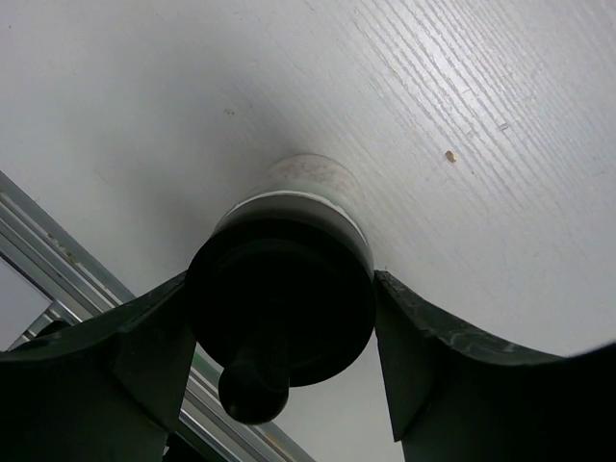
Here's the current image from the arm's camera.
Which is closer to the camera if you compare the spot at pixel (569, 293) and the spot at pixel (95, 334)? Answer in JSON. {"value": "spot at pixel (95, 334)"}
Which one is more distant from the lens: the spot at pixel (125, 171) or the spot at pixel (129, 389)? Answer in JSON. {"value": "spot at pixel (125, 171)"}
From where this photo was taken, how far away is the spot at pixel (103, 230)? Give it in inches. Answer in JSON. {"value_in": 9.4}
